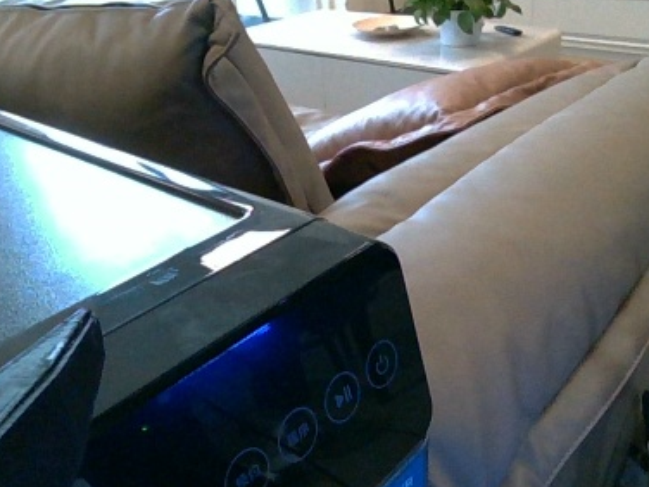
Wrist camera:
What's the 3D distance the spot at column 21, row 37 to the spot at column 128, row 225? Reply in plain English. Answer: Approximately 561 millimetres.
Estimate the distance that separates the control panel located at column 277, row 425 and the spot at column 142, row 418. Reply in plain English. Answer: The distance is about 55 millimetres.
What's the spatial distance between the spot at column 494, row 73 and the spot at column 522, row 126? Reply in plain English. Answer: approx 316 millimetres
